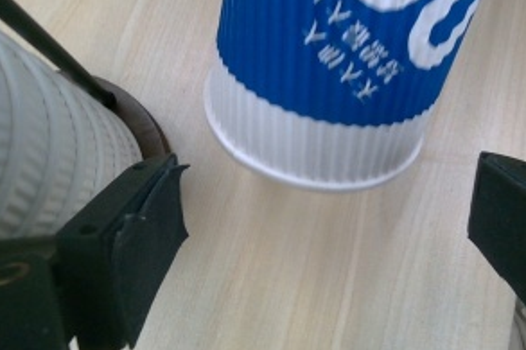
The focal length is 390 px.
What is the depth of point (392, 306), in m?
0.19
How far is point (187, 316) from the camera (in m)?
0.18
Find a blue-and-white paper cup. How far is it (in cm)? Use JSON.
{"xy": [349, 11], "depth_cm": 7.8}
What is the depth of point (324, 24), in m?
0.08
